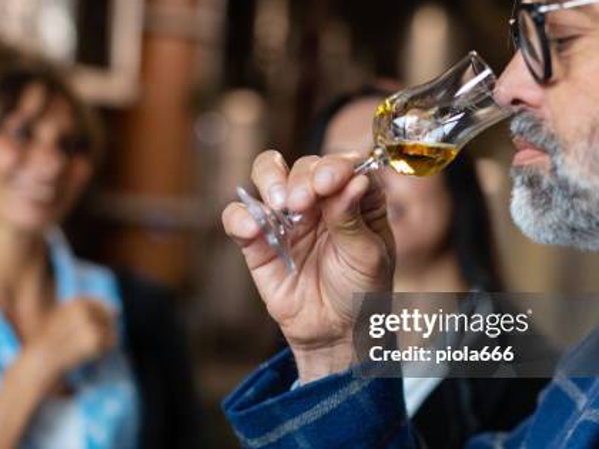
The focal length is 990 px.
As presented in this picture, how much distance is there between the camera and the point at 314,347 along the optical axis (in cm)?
89

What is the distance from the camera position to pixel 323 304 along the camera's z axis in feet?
2.92

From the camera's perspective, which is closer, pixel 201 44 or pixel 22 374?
pixel 22 374

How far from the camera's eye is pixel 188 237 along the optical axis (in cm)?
488

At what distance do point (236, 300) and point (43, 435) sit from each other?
13.4 ft

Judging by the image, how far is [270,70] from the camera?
5.22 m

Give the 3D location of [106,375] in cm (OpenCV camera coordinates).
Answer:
(-34, 26, 173)

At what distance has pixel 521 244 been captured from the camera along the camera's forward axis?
1.93 m

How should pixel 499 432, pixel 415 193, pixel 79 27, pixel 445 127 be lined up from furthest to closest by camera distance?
pixel 79 27 → pixel 415 193 → pixel 499 432 → pixel 445 127

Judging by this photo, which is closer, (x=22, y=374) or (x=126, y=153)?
(x=22, y=374)

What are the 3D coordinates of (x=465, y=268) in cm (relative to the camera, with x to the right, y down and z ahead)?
(24, 6, 144)

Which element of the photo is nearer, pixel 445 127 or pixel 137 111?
pixel 445 127

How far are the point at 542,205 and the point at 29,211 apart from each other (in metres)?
1.23

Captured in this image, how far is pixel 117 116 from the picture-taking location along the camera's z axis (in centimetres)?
462

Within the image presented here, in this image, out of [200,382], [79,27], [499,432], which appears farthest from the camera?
[200,382]

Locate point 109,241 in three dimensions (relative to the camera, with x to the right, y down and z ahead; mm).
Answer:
(-884, 79, 4583)

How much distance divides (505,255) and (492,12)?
4.43 ft

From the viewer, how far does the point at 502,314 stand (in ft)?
2.55

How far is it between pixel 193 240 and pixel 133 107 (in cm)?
72

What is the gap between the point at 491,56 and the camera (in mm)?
1017

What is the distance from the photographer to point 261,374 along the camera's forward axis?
0.90 m

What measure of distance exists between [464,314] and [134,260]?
404 centimetres

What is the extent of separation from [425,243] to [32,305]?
2.58 ft
